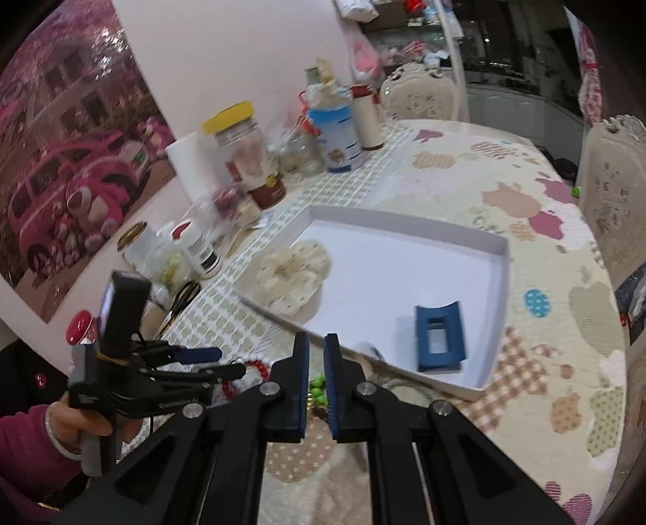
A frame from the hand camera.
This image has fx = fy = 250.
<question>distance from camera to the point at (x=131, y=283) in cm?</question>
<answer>13.9cm</answer>
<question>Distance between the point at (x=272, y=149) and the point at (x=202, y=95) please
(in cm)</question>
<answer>25.8cm</answer>
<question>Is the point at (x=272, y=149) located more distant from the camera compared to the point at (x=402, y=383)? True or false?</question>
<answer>True</answer>
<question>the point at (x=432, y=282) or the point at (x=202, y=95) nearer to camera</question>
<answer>The point at (x=432, y=282)</answer>
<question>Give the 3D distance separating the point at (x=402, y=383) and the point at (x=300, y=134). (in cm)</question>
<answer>63.3cm</answer>
